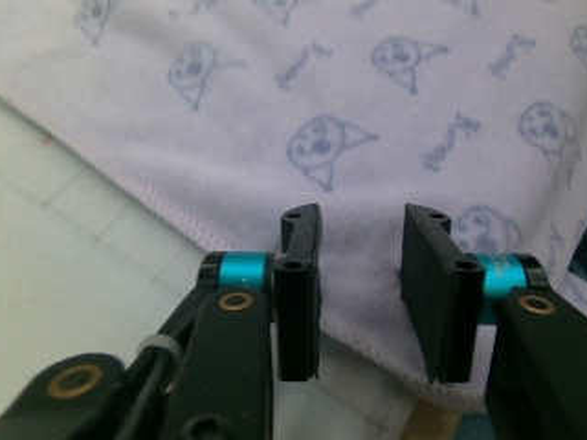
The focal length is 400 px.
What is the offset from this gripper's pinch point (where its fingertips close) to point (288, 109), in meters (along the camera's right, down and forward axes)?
(-0.019, -0.045, 0.023)

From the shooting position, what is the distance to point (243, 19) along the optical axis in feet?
0.511

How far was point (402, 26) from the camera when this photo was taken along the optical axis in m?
0.155

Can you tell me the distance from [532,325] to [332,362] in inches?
1.80

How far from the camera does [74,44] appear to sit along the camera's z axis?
15.9 centimetres

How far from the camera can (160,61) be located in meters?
0.150

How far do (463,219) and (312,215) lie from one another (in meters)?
0.046

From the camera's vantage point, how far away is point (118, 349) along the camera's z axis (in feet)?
0.345

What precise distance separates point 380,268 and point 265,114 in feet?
0.213

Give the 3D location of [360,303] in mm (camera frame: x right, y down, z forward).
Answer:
(17, 21, 98)

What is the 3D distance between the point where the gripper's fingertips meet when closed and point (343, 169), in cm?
2.5

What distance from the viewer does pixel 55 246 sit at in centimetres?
12.3

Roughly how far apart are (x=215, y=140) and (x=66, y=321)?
6.6 cm

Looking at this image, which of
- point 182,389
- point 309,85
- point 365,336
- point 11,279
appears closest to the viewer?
point 182,389

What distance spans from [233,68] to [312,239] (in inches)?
3.42

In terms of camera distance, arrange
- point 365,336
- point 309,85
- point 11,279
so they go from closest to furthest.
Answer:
point 365,336 < point 11,279 < point 309,85

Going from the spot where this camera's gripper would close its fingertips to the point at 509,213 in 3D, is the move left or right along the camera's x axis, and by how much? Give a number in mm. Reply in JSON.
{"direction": "right", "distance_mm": 45}

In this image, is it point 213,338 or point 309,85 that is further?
point 309,85

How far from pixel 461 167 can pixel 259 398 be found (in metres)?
0.099

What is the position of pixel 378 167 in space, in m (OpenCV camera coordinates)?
(0.027, -0.016, 0.122)

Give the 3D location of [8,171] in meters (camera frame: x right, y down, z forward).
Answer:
(-0.095, -0.016, 0.139)

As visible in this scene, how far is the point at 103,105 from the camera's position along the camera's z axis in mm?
140

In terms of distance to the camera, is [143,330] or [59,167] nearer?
[143,330]

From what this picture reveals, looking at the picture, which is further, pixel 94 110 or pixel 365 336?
pixel 94 110

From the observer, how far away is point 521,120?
13.2 centimetres

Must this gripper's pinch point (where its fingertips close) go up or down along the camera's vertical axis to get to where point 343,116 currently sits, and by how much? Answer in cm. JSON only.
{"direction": "up", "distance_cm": 4.2}

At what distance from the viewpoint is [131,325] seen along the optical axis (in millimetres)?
110
